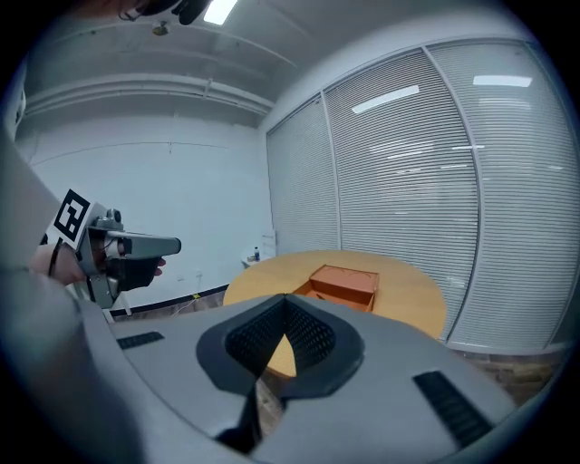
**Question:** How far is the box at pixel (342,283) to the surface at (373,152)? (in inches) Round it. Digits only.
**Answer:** 41

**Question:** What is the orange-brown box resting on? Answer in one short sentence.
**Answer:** The box is on a round wooden table.

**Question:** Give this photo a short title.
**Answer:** Gripper view of a room with blinds

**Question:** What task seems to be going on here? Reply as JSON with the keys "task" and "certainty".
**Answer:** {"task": "using hand-held grippers near a table, perhaps to handle what is on it", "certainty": "low"}

